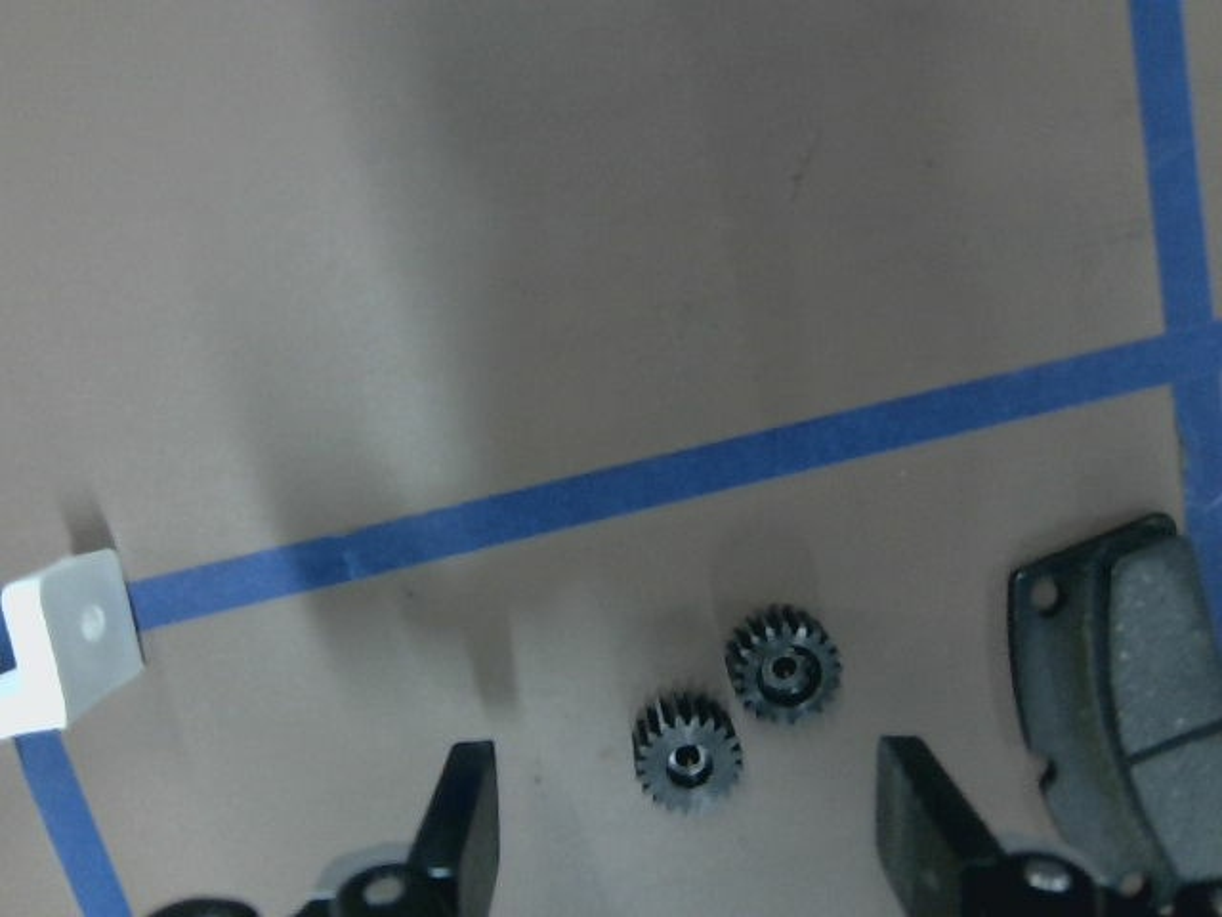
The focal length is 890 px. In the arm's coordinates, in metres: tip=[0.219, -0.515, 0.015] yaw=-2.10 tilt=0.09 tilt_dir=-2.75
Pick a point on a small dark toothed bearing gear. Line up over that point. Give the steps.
Small dark toothed bearing gear: at (783, 660)
Spot straight below the gripper: (671, 731)
Offset right in the image ≈ 0.023 m
Offset up in the image ≈ 0.014 m
Image right, in the arm's axes = (cos(yaw), sin(yaw)) = (cos(-2.10), sin(-2.10)) = (-0.505, -0.863)
Image up, in the arm's axes = (-sin(yaw), cos(yaw)) = (0.863, -0.505)
Move = offset right · image right + offset up · image up = 0.023 · (-0.505, -0.863) + 0.014 · (0.863, -0.505) = (0.000, -0.027) m
New position = tip + move = (0.219, -0.515) + (0.000, -0.027) = (0.219, -0.542) m
Length of the move = √(0.000² + (-0.027)²) = 0.027 m
Lined up before moving (within 0.02 m)? 0.027 ≥ 0.02, so no
